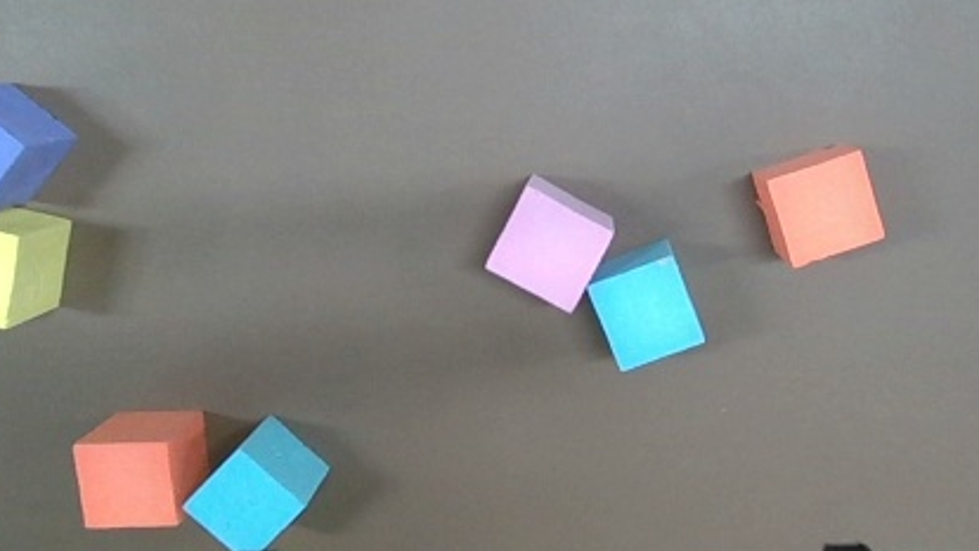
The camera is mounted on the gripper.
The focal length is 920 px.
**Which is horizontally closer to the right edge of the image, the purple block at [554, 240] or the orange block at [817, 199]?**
The orange block.

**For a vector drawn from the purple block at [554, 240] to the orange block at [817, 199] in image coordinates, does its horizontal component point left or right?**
Right.

